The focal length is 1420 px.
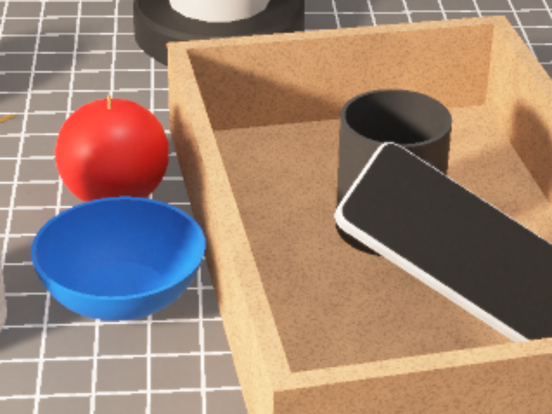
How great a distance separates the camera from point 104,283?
0.916 metres

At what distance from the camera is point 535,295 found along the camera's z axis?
0.851m

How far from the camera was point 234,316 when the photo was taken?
0.839 meters

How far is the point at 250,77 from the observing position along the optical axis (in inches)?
41.37

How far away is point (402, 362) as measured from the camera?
74.8 centimetres

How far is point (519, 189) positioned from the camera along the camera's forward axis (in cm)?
101.2

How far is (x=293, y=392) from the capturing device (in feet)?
2.403

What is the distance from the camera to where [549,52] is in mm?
1188
